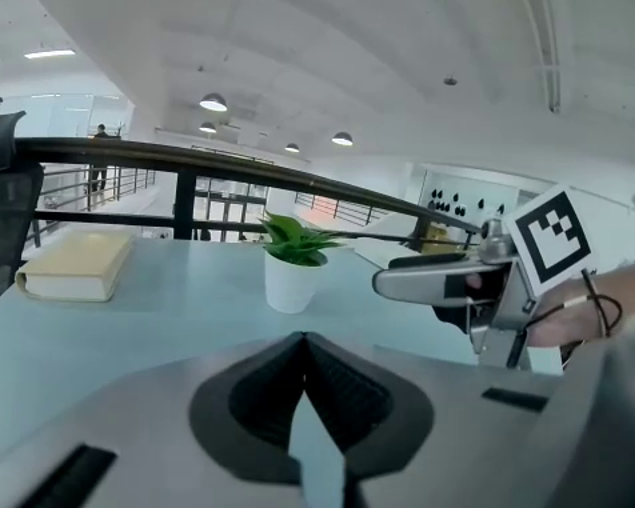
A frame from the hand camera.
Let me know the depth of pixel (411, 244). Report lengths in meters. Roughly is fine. Estimated at 1.42 meters.
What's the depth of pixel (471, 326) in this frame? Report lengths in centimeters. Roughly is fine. 17 centimeters from the camera.
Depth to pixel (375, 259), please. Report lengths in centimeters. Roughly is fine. It's about 71 centimeters away.
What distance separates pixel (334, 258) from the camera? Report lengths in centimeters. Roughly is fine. The camera is 70 centimeters from pixel (334, 258).
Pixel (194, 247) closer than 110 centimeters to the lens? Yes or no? yes
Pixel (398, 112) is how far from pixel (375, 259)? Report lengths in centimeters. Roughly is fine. approx 559 centimeters
